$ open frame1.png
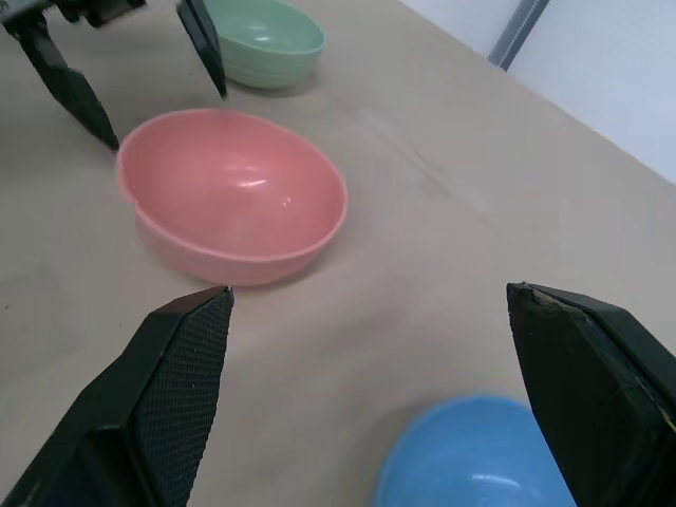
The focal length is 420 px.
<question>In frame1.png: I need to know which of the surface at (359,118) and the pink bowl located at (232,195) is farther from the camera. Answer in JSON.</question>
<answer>{"estimate": "surface at (359,118)"}</answer>
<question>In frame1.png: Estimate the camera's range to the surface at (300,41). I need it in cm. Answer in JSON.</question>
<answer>{"estimate_cm": 45.7}</answer>
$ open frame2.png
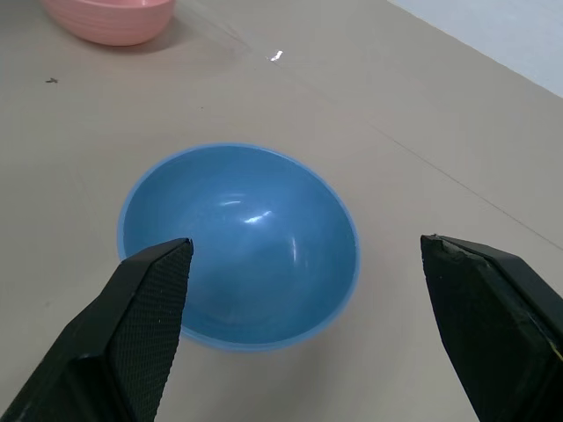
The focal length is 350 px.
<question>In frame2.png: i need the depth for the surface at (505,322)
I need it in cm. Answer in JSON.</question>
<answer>{"estimate_cm": 6.5}</answer>
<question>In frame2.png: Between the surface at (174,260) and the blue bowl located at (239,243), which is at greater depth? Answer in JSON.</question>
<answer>{"estimate": "blue bowl located at (239,243)"}</answer>
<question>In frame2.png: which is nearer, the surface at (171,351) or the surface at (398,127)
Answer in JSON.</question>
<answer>{"estimate": "surface at (171,351)"}</answer>
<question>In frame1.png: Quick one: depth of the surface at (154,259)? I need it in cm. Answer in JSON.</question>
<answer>{"estimate_cm": 25.8}</answer>
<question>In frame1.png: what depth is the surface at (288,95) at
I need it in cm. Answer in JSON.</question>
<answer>{"estimate_cm": 41.5}</answer>
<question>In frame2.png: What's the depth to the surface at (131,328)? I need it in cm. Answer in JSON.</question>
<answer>{"estimate_cm": 6.5}</answer>
